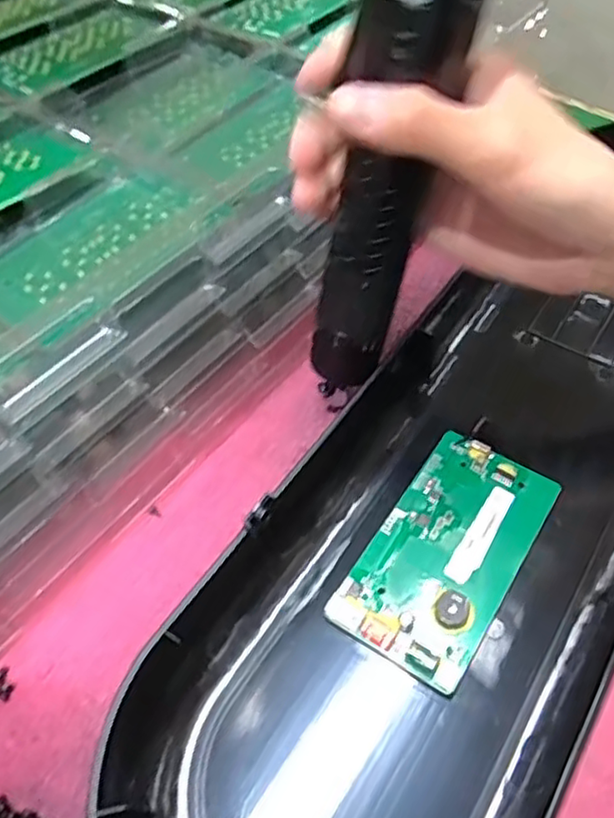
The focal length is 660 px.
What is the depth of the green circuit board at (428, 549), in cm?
28.5
